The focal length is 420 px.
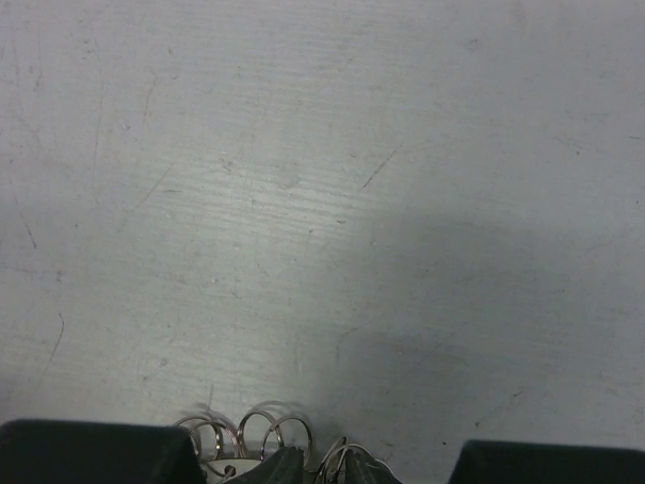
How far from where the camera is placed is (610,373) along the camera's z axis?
14.7 cm

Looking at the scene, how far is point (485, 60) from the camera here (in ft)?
0.470

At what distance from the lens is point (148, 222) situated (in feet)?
0.517

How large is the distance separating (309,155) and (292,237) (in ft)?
0.099

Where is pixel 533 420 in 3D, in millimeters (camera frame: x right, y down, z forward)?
(76, 64, 150)

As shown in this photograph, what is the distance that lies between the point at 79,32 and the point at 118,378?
0.133 m

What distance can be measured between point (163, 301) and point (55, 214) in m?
0.054

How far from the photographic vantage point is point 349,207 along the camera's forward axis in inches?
5.94

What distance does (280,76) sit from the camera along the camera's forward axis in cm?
15.0

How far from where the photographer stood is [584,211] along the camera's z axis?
0.472ft

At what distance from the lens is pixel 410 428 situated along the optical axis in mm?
154

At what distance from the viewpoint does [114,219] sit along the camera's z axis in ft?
0.521

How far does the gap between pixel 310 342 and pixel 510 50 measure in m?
0.125

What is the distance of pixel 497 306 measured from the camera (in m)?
0.149

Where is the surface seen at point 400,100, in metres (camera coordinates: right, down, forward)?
(0.027, -0.050, 0.147)

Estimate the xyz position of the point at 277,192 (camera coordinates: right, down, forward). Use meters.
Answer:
(-0.016, -0.018, 0.153)

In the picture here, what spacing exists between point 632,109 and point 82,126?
0.197 meters

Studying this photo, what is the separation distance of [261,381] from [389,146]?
0.322 feet
